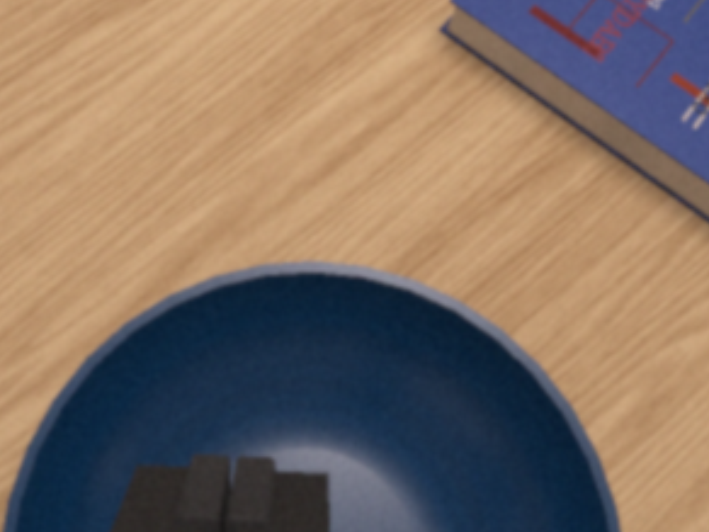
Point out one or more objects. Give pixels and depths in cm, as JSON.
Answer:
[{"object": "bowl", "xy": [421, 508], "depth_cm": 26.3}]

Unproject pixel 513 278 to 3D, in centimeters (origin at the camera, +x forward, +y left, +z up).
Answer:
(29.2, -4.9, -0.4)

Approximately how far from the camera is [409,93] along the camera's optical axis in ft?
1.014

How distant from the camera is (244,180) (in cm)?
29.3

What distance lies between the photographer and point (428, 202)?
0.297 metres

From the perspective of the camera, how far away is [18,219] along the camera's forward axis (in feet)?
0.921

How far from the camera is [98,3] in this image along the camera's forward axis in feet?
1.008

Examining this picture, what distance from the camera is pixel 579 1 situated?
1.002 ft

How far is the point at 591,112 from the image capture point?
0.992ft

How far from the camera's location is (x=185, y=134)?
0.970ft

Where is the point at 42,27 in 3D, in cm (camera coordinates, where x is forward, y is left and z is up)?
(30.2, 10.4, 8.0)
